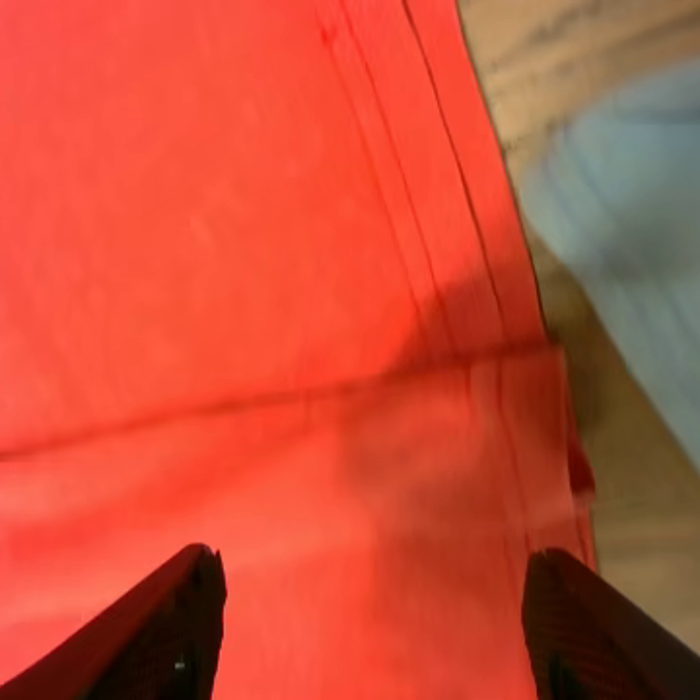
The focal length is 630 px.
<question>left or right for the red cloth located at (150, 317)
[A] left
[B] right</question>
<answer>A</answer>
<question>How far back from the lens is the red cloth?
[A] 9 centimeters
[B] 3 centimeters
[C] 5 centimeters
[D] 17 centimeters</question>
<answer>D</answer>
